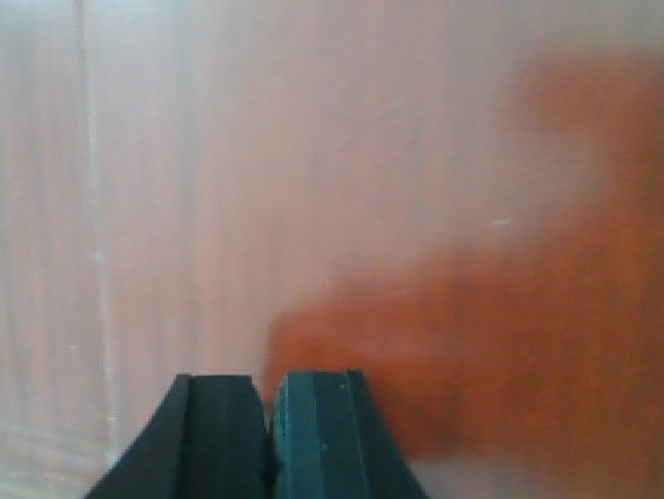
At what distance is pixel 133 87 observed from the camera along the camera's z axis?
0.127 meters

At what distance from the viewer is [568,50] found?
0.103 m

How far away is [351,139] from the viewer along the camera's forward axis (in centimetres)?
11.5

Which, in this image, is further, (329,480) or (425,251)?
(425,251)

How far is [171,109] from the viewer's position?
4.92 inches

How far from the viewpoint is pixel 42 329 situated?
147 mm

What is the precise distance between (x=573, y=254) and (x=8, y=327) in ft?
0.366

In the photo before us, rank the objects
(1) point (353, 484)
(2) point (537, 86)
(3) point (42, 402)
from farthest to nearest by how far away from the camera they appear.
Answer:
(3) point (42, 402), (2) point (537, 86), (1) point (353, 484)

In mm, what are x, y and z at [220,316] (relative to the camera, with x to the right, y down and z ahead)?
(-20, 12, 131)

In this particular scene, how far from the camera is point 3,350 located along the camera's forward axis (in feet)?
0.497

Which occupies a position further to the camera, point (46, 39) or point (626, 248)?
point (46, 39)

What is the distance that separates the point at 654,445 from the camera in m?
0.112

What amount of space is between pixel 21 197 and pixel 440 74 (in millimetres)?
84

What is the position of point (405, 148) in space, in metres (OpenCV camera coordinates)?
(0.011, -0.016, 0.114)

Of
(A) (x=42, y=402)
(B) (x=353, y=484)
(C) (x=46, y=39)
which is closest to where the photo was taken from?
(B) (x=353, y=484)

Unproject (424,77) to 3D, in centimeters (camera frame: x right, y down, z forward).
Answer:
(1.4, -2.6, 11.0)

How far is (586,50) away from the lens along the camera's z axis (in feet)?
0.336

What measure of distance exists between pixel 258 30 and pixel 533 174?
0.156 ft

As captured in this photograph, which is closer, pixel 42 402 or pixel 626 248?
pixel 626 248

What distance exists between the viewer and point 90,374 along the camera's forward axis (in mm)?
145

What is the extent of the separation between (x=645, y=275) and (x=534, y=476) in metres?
0.037
